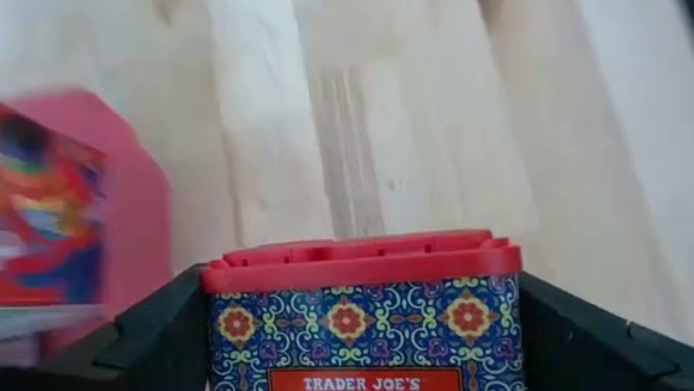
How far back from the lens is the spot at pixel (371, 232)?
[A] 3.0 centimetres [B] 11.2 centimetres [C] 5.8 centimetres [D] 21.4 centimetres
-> D
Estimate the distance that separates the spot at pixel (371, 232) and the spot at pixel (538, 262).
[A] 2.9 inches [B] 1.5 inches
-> A
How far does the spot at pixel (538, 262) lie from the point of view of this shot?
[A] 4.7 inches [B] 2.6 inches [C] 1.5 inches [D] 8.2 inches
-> D
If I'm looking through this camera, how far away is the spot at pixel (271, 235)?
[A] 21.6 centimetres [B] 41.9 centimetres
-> A
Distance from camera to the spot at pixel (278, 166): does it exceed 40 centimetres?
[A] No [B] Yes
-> A
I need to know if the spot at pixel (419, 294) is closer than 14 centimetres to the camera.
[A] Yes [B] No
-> A
